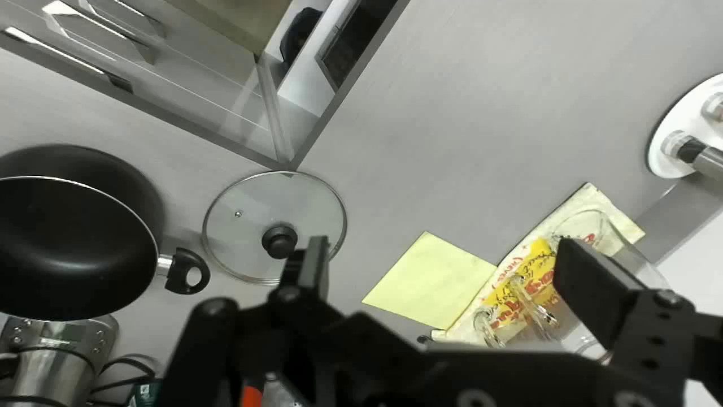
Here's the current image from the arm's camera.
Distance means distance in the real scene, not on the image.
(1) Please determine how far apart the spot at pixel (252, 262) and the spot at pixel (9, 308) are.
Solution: ~0.340 metres
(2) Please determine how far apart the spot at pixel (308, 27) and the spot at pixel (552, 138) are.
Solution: ~0.767 metres
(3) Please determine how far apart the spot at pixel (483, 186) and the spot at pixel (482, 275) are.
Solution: ~0.256 metres
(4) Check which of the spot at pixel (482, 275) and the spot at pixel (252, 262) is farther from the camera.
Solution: the spot at pixel (482, 275)
